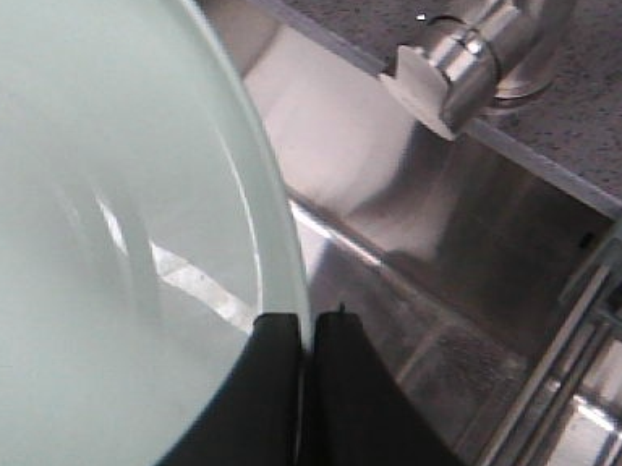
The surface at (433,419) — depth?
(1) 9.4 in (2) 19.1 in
(2)
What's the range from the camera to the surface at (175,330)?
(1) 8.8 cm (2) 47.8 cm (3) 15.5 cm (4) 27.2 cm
(3)
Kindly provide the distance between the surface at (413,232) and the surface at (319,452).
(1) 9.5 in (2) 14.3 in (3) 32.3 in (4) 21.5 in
(2)
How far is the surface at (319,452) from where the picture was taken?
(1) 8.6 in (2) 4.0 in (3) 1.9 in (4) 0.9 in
(2)
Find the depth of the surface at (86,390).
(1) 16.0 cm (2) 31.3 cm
(1)
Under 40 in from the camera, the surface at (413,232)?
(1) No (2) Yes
(2)
